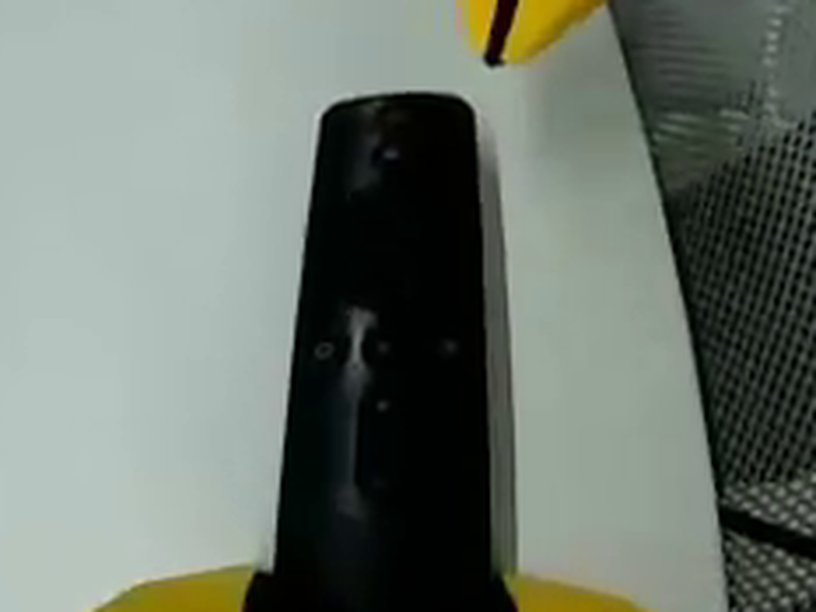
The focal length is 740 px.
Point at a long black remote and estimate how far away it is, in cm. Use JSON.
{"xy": [376, 599], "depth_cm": 9.9}
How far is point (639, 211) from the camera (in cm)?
16.9
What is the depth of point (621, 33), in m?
0.23
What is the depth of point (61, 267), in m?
0.16
